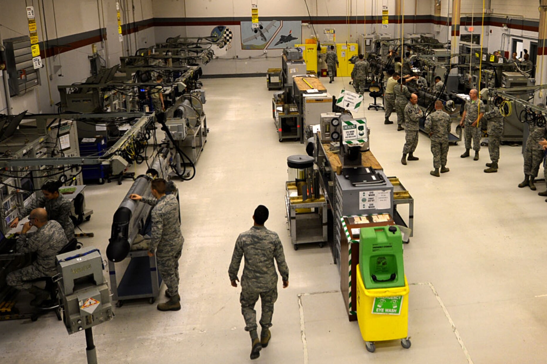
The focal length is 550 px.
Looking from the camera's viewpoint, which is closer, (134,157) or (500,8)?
(134,157)

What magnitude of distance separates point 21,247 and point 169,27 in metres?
19.5

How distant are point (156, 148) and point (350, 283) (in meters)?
4.43

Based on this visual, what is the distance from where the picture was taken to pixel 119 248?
584cm

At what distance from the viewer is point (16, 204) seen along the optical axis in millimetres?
8019

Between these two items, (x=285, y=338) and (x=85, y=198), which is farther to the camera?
(x=85, y=198)

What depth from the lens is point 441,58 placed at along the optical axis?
17.6 m

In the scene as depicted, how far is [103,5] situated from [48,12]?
433cm

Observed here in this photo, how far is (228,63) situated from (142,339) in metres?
20.0

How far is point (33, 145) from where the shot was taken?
7.86 m

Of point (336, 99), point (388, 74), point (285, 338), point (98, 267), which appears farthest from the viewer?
point (388, 74)

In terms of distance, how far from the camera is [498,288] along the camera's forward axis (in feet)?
21.4

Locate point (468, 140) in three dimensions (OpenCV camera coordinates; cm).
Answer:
(404, -87, 1145)

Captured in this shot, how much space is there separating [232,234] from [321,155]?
1.78 meters

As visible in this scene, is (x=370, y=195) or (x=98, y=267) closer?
(x=98, y=267)

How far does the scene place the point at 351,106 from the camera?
7421 millimetres

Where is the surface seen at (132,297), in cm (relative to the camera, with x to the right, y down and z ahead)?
(-163, 134, 637)

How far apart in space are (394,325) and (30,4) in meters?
9.35

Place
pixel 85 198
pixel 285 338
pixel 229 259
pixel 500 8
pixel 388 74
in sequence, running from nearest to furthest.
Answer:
1. pixel 285 338
2. pixel 229 259
3. pixel 85 198
4. pixel 388 74
5. pixel 500 8

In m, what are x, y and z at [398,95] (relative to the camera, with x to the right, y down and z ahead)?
(3.12, -2.16, 13.71)

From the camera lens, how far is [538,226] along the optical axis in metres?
8.22

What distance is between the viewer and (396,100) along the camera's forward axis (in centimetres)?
1380

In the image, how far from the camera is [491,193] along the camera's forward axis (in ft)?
31.3
